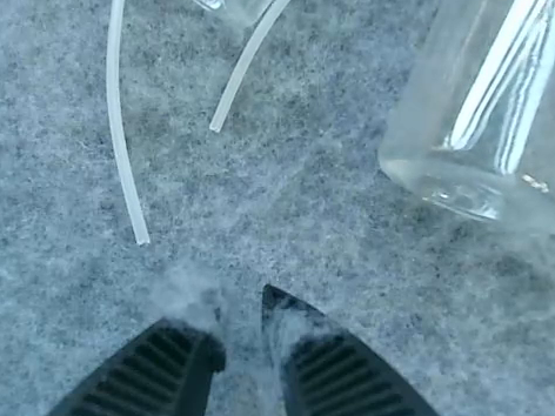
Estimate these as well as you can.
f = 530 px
I want to know how far the surface at (394, 37) is from the camera. Answer in metres. Answer: 0.141 meters.
What is the distance between the camera and the surface at (381, 351)? Answer in metres. Answer: 0.132 meters.
Quick one: depth of the surface at (540, 222)? Answer in metres. Answer: 0.131 meters.
How much distance separates the camera from the surface at (34, 160)? Answer in metres. Answer: 0.146 meters.
Estimate the distance between the camera and the surface at (205, 125). Answer in metres. Answer: 0.143 meters.
What's the camera depth reading for the surface at (9, 88)? Answer in metres. Answer: 0.149 meters.
The surface at (394, 26) is how far from the camera? Answer in metres. Answer: 0.142 meters.
I'd like to know the distance between the surface at (34, 160) and the surface at (9, 88). Answer in metres. Answer: 0.022 meters.
